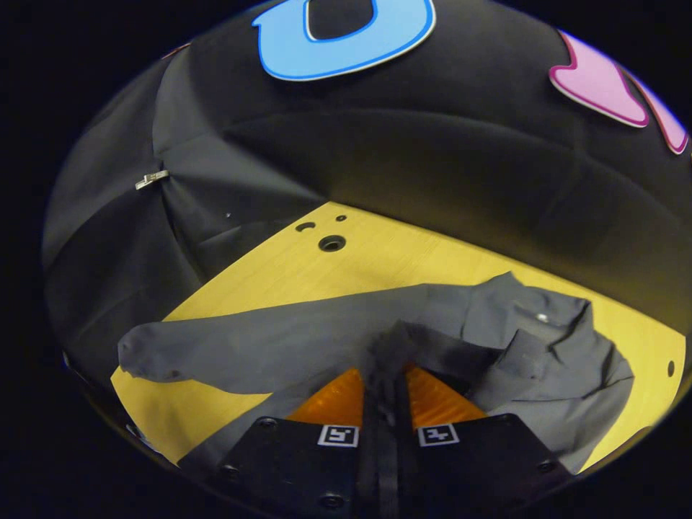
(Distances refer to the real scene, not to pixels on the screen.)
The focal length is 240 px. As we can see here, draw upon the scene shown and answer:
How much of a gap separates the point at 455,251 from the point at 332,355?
0.968 feet

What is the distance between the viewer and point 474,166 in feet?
0.794

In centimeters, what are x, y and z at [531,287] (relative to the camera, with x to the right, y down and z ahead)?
(28.9, 4.9, 27.4)

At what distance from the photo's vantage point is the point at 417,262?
0.381 meters

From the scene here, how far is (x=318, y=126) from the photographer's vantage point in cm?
34.0

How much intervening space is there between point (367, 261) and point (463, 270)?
167mm

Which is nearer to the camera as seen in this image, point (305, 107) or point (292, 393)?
point (292, 393)

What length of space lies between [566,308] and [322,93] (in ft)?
1.752

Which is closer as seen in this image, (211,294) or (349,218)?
(211,294)

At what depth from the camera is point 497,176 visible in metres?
0.232

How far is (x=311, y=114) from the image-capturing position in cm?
31.8

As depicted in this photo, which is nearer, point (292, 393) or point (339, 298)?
point (292, 393)

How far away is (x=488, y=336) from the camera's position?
23.7 centimetres

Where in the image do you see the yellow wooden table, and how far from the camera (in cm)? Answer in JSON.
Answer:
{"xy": [392, 256], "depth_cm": 40.1}

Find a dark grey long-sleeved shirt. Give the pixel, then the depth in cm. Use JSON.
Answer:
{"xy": [550, 390], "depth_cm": 15.0}

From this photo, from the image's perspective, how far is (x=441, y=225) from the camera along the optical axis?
40.0cm

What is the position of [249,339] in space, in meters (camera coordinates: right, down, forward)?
(-0.134, 0.119, 0.278)

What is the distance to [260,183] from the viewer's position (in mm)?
569

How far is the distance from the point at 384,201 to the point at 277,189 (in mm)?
306
